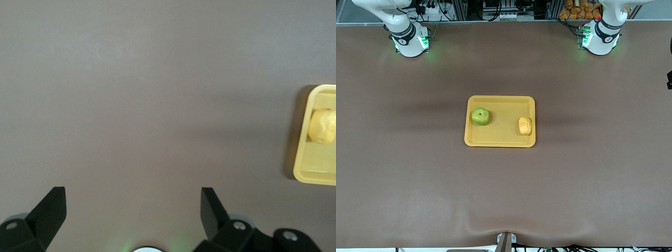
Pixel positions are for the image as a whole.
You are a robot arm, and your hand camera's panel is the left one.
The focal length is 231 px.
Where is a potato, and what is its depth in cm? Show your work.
Location: (322, 127)
Endpoints: (321, 109), (321, 143)
Apparent span = 143 - 109 = 34 px
True span ≈ 8.6 cm
Distance from the camera = focal length * true span / apparent span = 231 * 8.6 / 34 = 58.4 cm
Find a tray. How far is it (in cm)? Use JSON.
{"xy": [306, 160], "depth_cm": 61.4}
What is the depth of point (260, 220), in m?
0.657
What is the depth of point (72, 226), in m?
0.727
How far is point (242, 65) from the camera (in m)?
0.588
